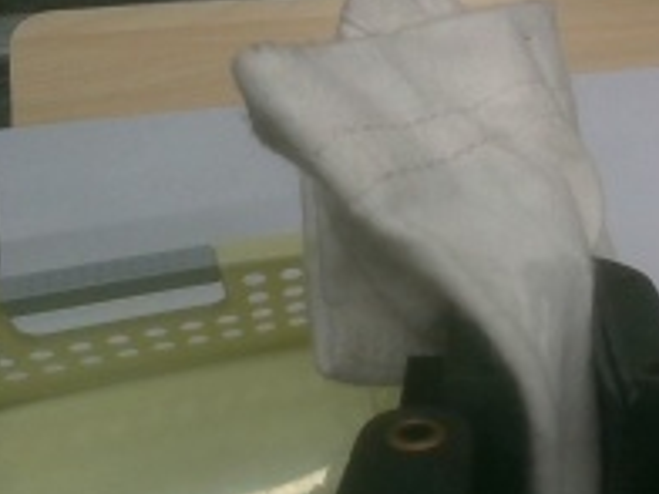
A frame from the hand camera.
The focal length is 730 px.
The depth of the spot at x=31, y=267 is 39.3 cm.
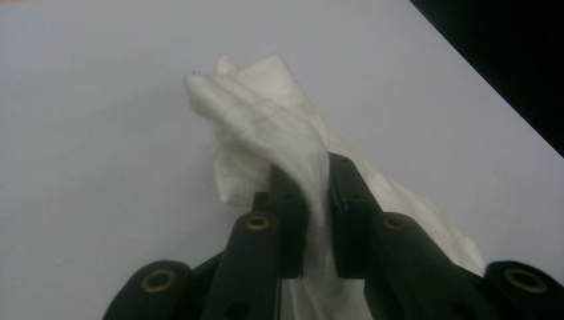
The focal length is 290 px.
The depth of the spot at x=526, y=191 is 26.3 cm.
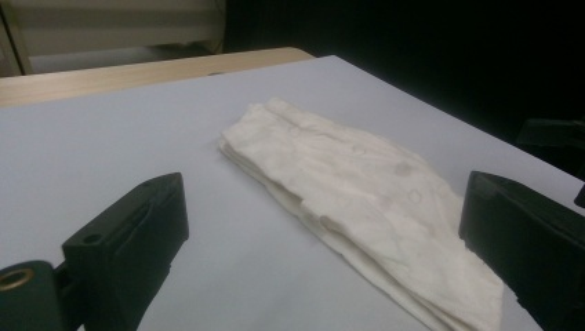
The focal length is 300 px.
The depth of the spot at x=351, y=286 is 20.7 cm.
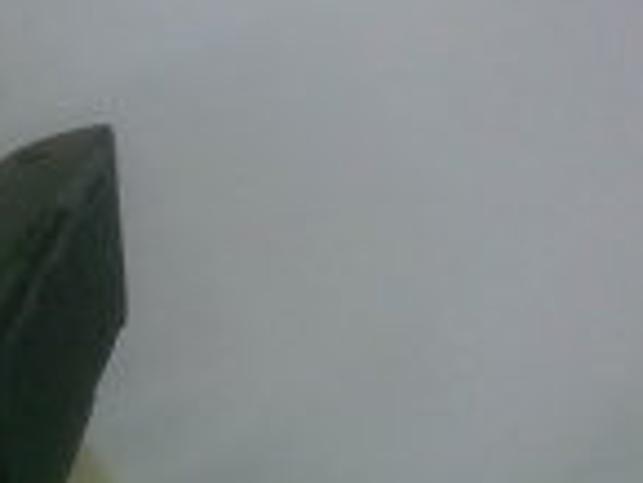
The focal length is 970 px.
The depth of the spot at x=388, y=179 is 24.9 cm.
